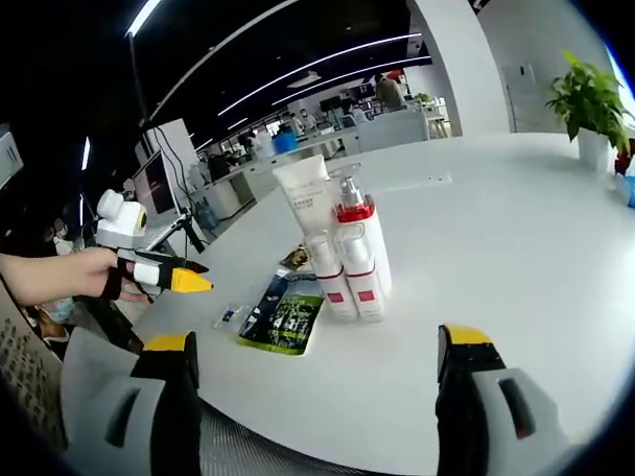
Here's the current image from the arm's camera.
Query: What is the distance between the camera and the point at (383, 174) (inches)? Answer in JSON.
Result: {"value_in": 26.3}
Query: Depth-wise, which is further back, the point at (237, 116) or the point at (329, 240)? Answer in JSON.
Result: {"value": "point at (237, 116)"}
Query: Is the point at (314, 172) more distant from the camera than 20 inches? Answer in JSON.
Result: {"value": false}
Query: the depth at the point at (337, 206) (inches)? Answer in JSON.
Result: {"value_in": 8.8}
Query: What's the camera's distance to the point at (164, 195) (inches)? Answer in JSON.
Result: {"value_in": 23.3}
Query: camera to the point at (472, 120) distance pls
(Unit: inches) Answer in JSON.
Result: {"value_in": 70.0}
